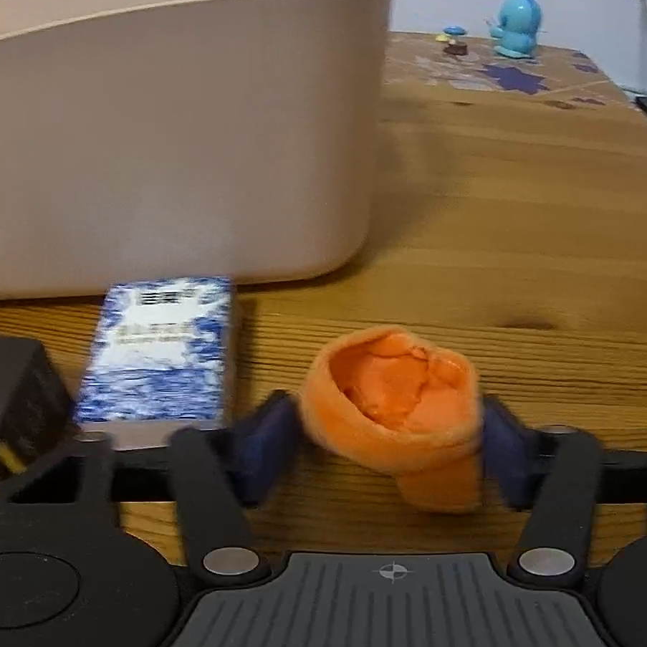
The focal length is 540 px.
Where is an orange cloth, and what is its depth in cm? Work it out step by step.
Pixel: (389, 400)
Opposite edges: (309, 373), (478, 448)
Size in the image = sqrt((478 - 309)^2 + (448 - 373)^2) = 185 px
Physical size ≈ 4.5 cm
Depth = focal length * physical size / size in the image = 540 * 4.5 / 185 = 13.1 cm
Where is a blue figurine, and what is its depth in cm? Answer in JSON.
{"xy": [521, 16], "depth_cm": 48.2}
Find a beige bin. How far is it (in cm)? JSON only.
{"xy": [87, 132], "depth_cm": 14.6}
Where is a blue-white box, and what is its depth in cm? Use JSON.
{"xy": [163, 352], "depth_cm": 15.7}
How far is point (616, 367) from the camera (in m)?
0.19
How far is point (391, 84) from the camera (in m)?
0.42
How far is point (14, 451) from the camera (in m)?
0.12
